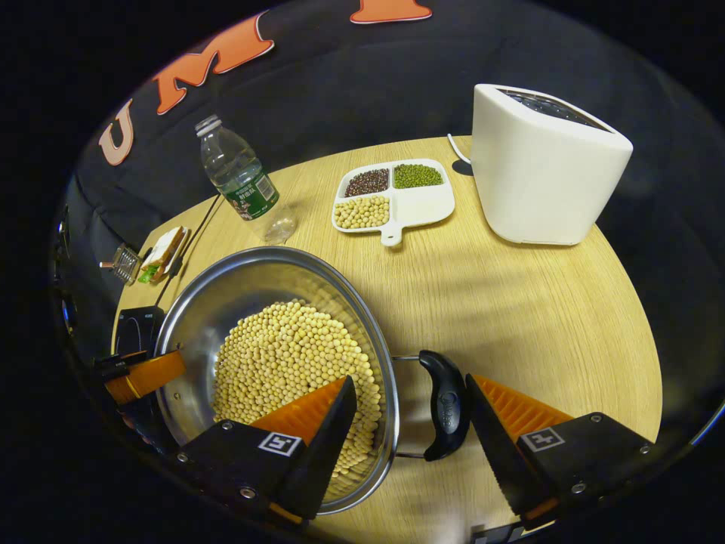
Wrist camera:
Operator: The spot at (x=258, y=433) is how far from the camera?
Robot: 7.0 centimeters
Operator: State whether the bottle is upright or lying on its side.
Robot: Upright.
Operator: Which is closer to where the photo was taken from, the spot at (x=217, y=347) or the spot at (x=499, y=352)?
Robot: The spot at (x=499, y=352)
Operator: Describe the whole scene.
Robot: A gripper with orange and black fingers reaches over a light wooden table, around the black handle of a metal pan holding pale yellow beans. Behind the pan are a clear bottle with a green label, a white divided dish of beans and a white appliance. A dark cloth with orange letters hangs in the background, and a sandwich-like item sits at the left.
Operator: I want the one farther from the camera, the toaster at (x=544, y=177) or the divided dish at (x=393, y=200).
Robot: The divided dish
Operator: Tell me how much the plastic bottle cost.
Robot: Can't tell from the photo.
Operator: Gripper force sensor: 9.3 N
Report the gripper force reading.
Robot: 9.3 N
